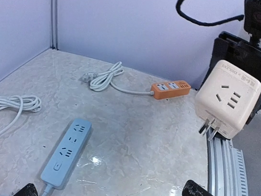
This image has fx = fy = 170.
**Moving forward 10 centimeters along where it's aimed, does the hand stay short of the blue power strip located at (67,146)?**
yep

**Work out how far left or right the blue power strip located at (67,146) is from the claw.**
left by 84 millimeters

